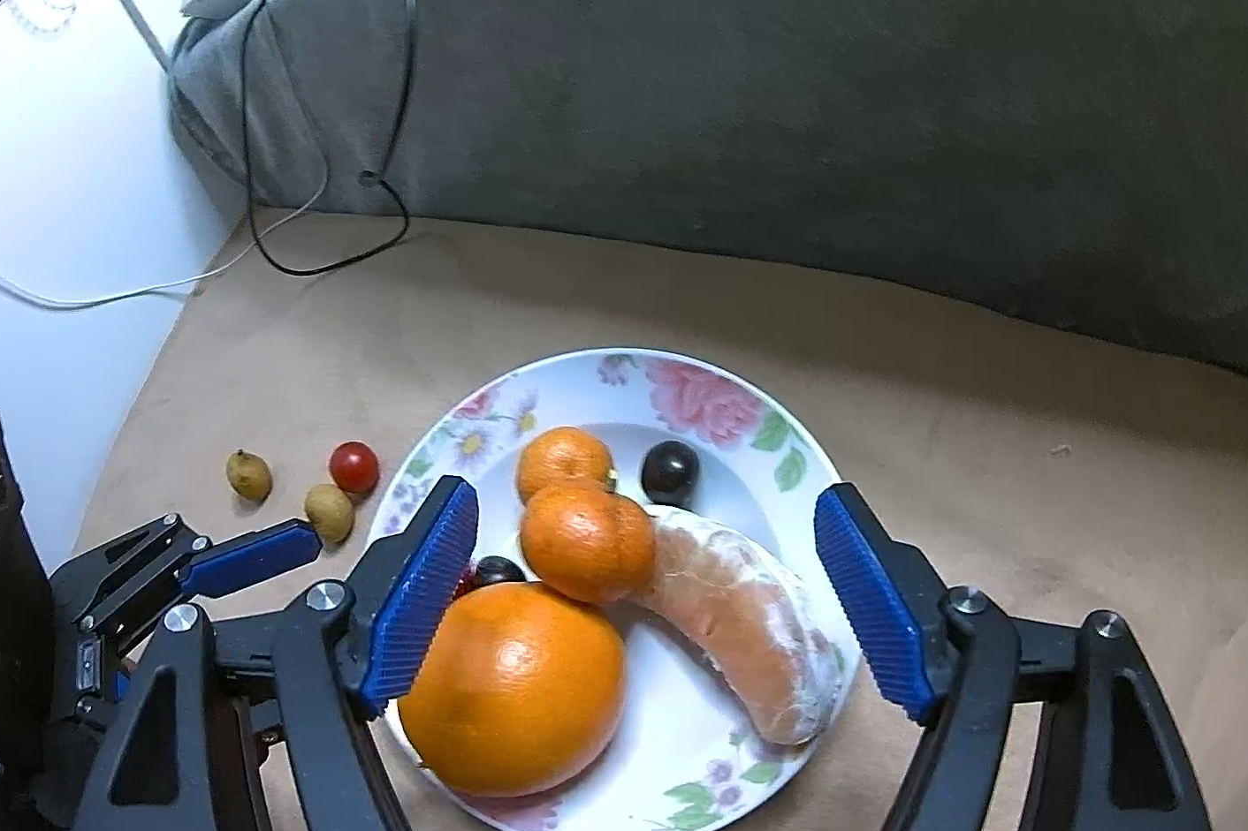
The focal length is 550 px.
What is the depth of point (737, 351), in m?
0.225
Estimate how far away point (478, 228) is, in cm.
31.7
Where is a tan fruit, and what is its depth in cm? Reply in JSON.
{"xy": [325, 507], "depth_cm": 21.1}
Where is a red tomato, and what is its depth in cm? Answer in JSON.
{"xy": [354, 472], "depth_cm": 22.3}
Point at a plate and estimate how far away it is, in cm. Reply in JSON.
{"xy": [683, 766], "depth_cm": 12.9}
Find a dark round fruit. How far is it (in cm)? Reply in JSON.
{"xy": [669, 467], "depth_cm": 17.7}
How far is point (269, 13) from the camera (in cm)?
21.3
